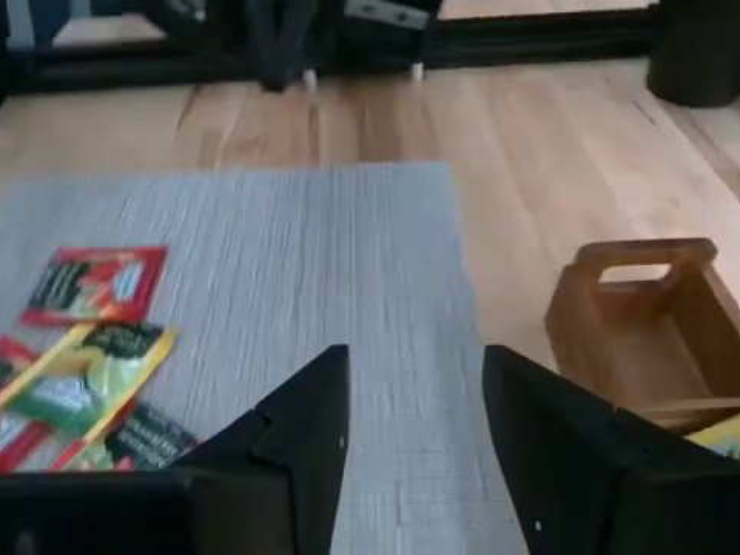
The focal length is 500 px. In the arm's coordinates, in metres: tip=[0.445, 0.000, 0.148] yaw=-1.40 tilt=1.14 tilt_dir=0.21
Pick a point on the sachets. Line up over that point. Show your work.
Sachets: pixel (68, 380)
Going straight down, the gripper lands: below the image
Gap right in the image ~ -0.194 m
Gap up in the image ~ 0.088 m
Image right, in the arm's axes = (cos(yaw), sin(yaw)) = (cos(-1.40), sin(-1.40)) = (0.170, -0.985)
Image up, in the arm's axes = (-sin(yaw), cos(yaw)) = (0.985, 0.170)
Move = gap right * image right + gap up * image up = -0.194 * (0.170, -0.985) + 0.088 * (0.985, 0.170) = (0.054, 0.206) m
New position = tip + move = (0.445, 0.000) + (0.054, 0.206) = (0.499, 0.206) m
Distance to move = sqrt(0.054**2 + 0.206**2) = 0.213 m
Already lined up (within 0.02 m)? 0.213 >= 0.02, so no
